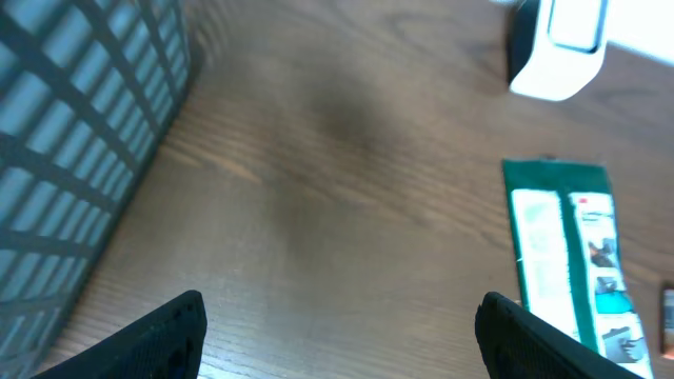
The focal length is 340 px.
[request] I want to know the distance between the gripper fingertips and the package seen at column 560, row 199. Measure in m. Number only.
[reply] 0.382
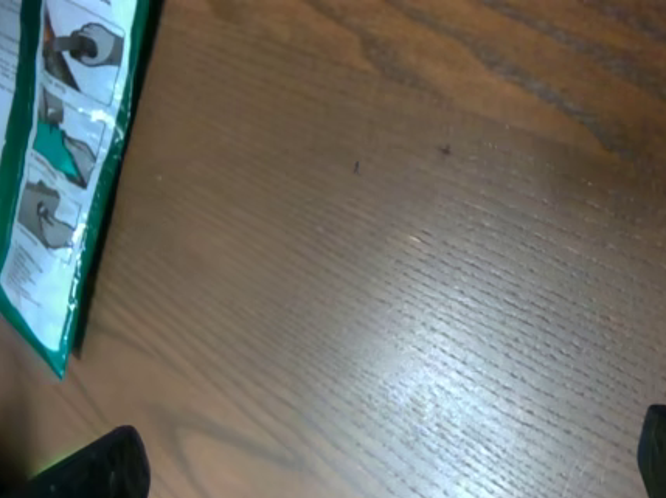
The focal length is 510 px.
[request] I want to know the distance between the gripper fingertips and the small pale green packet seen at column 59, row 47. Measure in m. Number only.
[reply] 0.271
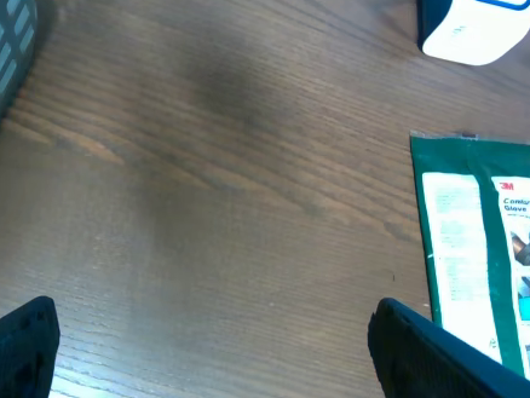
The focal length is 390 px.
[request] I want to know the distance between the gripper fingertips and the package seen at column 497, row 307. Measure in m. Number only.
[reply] 0.361
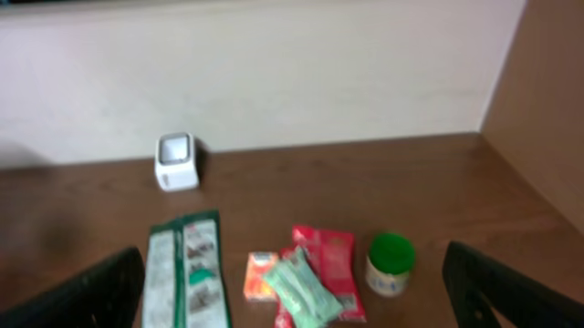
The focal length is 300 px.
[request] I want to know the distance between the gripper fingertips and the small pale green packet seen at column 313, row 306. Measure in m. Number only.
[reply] 0.370
